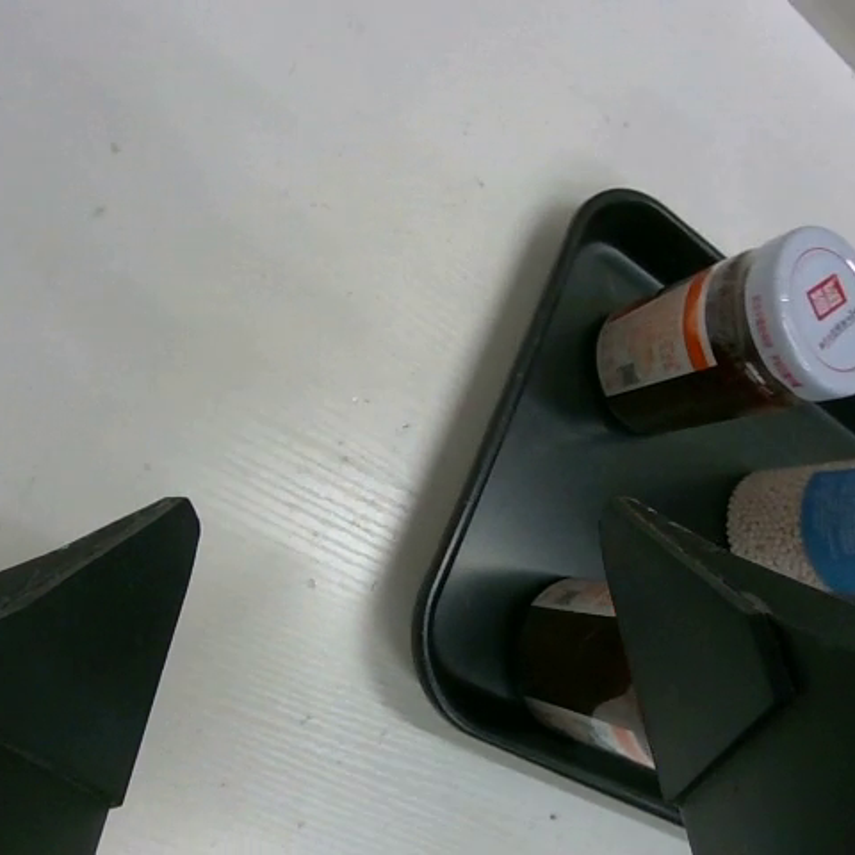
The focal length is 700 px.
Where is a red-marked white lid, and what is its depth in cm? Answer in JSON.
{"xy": [813, 303], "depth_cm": 23.4}
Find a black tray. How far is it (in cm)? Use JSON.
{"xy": [556, 462], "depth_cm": 29.5}
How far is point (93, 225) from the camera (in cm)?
22.8
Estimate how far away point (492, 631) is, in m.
0.270
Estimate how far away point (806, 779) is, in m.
0.072
